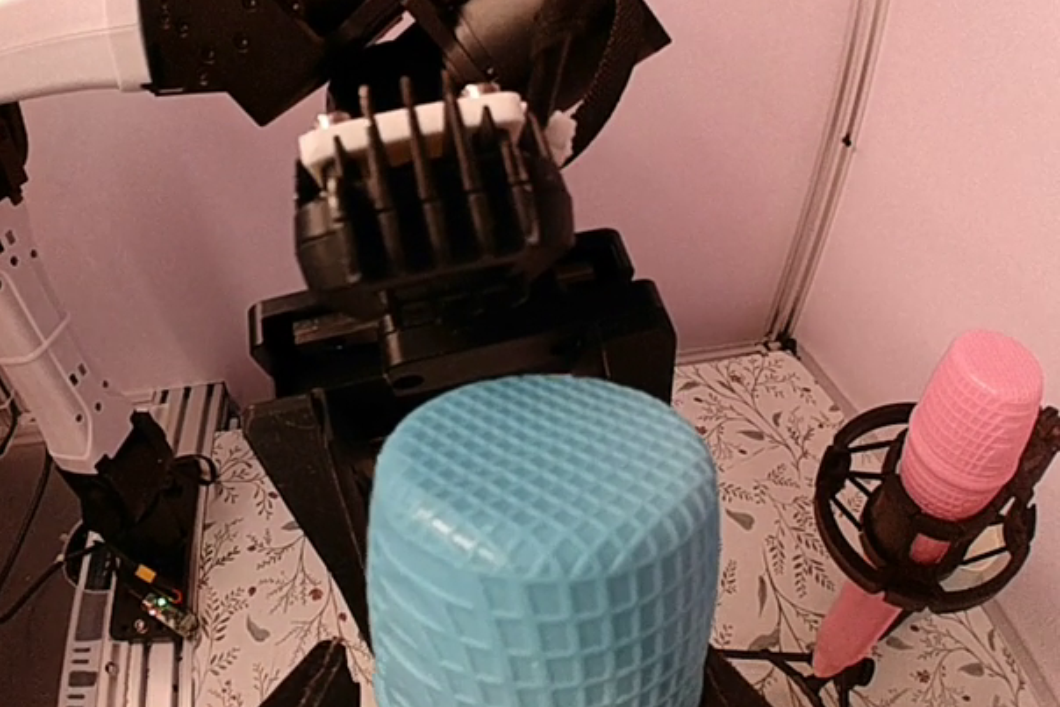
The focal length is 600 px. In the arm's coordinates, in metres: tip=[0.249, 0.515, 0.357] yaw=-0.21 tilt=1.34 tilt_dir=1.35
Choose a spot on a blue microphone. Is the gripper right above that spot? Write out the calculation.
Blue microphone: at (546, 514)
Going straight down, the gripper lands at: (508, 667)
Error right in the picture ≈ 0.001 m
Error up in the picture ≈ -0.006 m (as if seen from straight overhead; perspective puts the point's pixel above the landing spot)
Picture right, in the arm's axes = (cos(yaw), sin(yaw)) = (cos(-0.21), sin(-0.21)) = (0.978, -0.208)
Picture up, in the arm's axes = (-sin(yaw), cos(yaw)) = (0.208, 0.978)
Move = error right * picture right + error up * picture up = 0.001 * (0.978, -0.208) + (-0.006) * (0.208, 0.978) = (0.000, -0.006) m
Goal = tip + move = (0.249, 0.515) + (0.000, -0.006) = (0.249, 0.509) m
Length of the move = sqrt(0.000^2 + (-0.006)^2) = 0.006 m
Lined up (within 0.02 m)? 0.006 < 0.02, so yes
